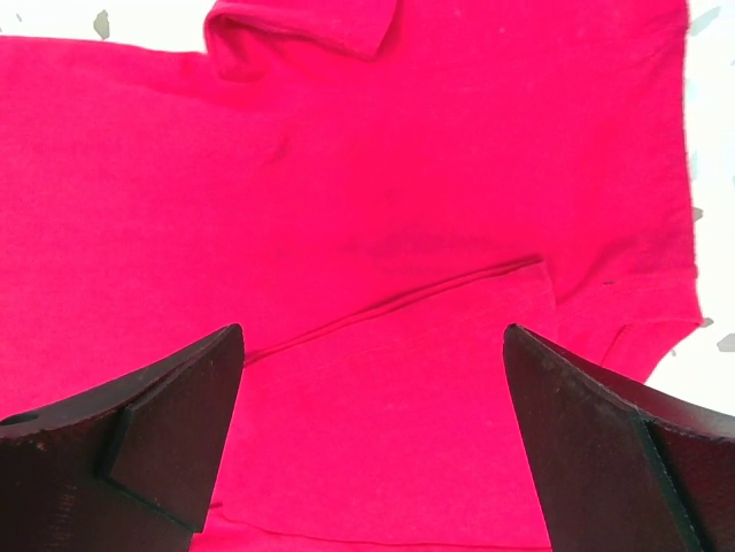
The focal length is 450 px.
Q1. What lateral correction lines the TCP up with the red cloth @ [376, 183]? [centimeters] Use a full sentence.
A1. The left-right offset of the red cloth with respect to the end effector is 0.1 cm to the right.

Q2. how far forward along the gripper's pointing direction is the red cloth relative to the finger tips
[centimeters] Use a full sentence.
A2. The forward offset of the red cloth from the gripper's fingertips along the approach axis is 9.7 cm.

